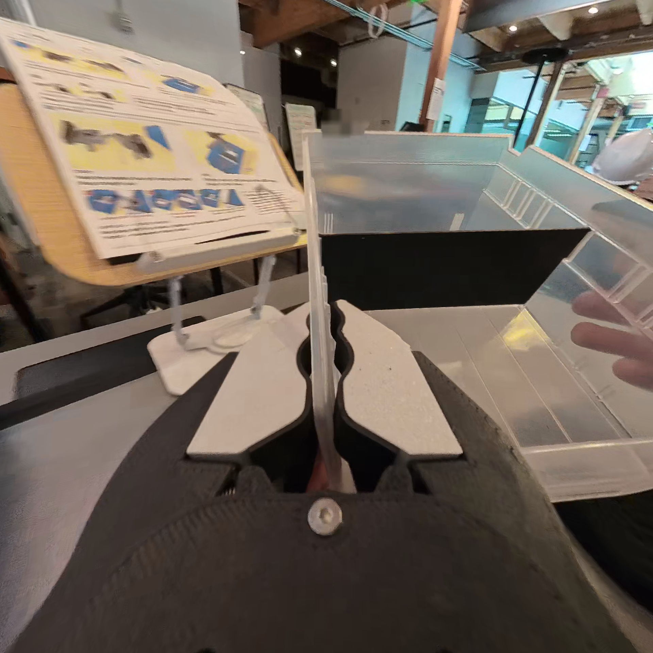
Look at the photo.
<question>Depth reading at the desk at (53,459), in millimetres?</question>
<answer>278</answer>
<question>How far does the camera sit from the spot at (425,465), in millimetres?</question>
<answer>61</answer>
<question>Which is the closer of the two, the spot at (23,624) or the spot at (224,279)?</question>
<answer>spot at (23,624)</answer>
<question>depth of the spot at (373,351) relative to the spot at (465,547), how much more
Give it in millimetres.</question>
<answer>48</answer>
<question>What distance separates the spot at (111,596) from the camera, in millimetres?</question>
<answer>40</answer>
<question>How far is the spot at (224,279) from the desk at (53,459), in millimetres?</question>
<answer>2359</answer>
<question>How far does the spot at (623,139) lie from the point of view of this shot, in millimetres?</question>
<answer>1210</answer>
